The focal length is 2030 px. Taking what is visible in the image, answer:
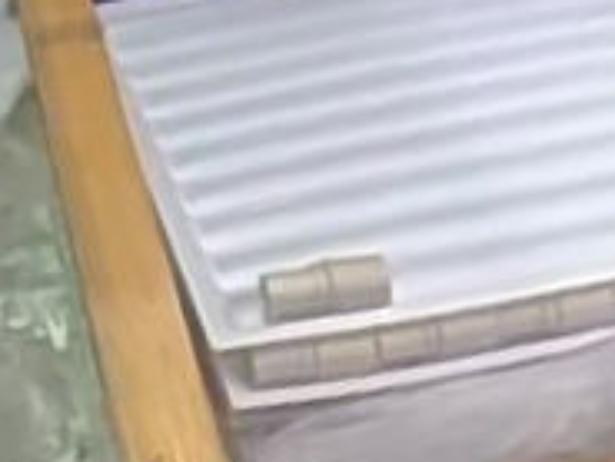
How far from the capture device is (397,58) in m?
1.08

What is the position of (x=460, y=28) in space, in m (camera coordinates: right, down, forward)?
(0.084, -0.111, 1.106)

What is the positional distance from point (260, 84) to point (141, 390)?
0.49 metres

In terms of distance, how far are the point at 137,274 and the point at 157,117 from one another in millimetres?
417

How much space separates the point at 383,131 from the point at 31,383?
41.8cm

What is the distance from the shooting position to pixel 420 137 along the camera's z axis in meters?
1.03

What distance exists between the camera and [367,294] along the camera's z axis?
92.6 centimetres

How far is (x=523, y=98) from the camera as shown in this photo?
1.05 metres

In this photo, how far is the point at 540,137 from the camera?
3.372ft

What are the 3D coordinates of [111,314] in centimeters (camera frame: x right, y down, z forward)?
(-6.1, 2.6, 63.0)

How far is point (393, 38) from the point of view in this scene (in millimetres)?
1095

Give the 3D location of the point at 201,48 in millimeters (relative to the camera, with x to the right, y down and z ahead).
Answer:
(-58, -100, 1106)

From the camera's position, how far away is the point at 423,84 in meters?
1.06

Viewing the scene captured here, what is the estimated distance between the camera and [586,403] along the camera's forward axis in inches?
34.56

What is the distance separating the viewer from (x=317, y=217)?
981mm

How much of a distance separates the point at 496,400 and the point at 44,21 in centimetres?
25.2
